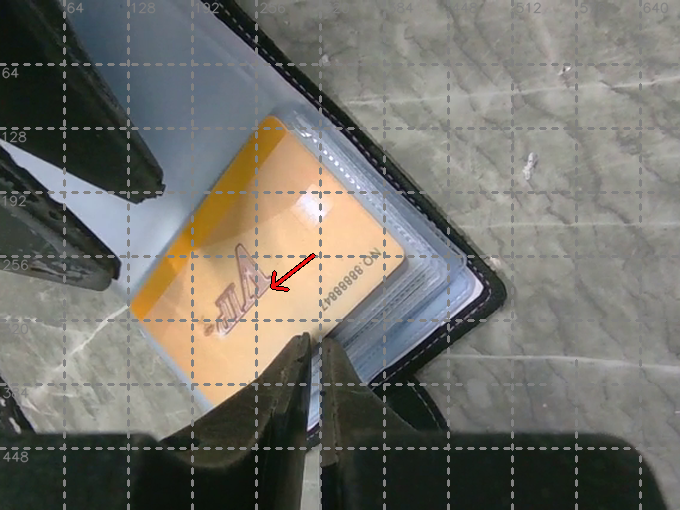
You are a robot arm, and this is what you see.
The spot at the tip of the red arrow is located 2.1 centimeters from the end effector's fingertips.
